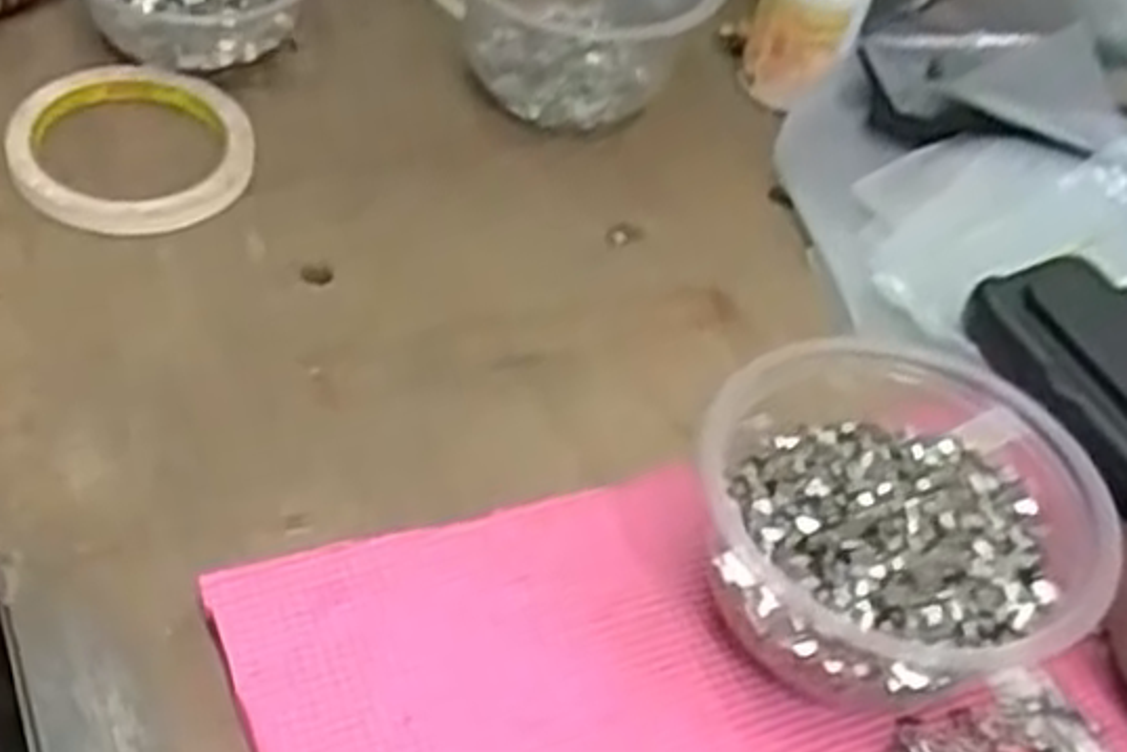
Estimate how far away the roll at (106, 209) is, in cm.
57.2
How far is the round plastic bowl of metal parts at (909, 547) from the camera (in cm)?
41.9
